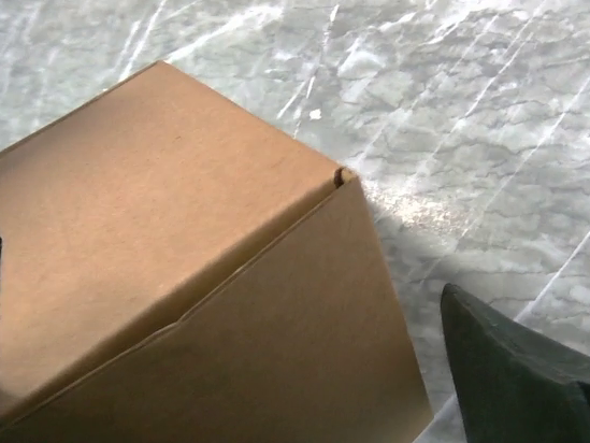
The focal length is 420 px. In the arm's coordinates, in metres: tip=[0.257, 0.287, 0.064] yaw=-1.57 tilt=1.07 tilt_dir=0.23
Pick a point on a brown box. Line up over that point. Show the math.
Brown box: at (204, 346)
Going straight down, the gripper lands at: (332, 295)
Offset right in the image ≈ 0.015 m (as if seen from straight overhead; perspective puts the point's pixel left of the landing spot)
Offset up in the image ≈ -0.010 m
Image right, in the arm's axes = (cos(yaw), sin(yaw)) = (cos(-1.57), sin(-1.57)) = (0.001, -1.000)
Image up, in the arm's axes = (-sin(yaw), cos(yaw)) = (1.000, 0.001)
Move = offset right * image right + offset up * image up = 0.015 * (0.001, -1.000) + (-0.010) * (1.000, 0.001) = (-0.010, -0.015) m
Target = tip + move = (0.257, 0.287) + (-0.010, -0.015) = (0.247, 0.272) m
Length of the move = sqrt((-0.010)^2 + (-0.015)^2) = 0.018 m
Lined up before the move (within 0.02 m)? 0.018 < 0.02, so yes
